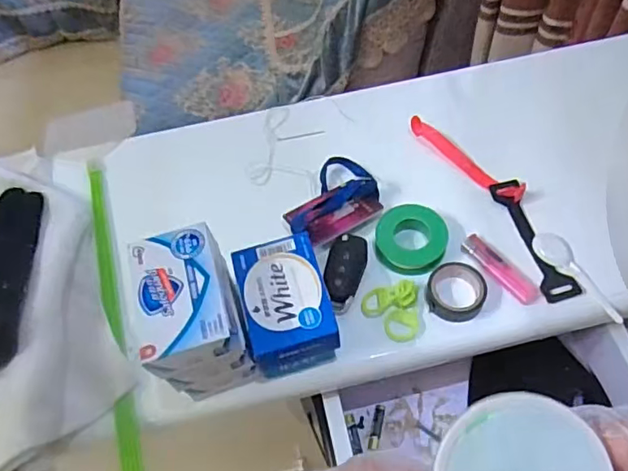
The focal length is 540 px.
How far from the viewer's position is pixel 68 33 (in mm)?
2312

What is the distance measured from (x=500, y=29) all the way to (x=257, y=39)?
693mm

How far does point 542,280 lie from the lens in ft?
1.593

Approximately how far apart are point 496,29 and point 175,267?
105.1 centimetres

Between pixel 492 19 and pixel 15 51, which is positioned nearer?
pixel 492 19

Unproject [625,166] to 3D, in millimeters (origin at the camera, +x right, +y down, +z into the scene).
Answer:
(545, -120, 930)

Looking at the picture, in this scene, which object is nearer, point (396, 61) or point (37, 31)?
point (396, 61)

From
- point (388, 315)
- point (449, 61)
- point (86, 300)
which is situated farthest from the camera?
point (449, 61)

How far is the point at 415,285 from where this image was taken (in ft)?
1.580

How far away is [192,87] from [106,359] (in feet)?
3.719

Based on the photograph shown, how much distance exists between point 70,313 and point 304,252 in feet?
0.747

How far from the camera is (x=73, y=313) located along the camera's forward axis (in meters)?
0.503

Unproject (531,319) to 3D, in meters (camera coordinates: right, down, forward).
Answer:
(0.192, 0.074, 0.472)

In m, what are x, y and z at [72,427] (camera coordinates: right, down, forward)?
(-0.193, 0.154, 0.440)

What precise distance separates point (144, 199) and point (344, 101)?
0.252m

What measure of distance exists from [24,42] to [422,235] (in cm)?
234.0

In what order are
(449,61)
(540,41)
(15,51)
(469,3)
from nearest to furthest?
(540,41)
(469,3)
(449,61)
(15,51)

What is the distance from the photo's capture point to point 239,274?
0.443 m

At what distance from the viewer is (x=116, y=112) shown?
2.407 ft

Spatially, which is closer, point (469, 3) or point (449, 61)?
point (469, 3)

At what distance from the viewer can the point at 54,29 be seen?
2.303 meters

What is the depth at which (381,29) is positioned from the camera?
1.318 m

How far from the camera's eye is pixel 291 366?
0.443 meters
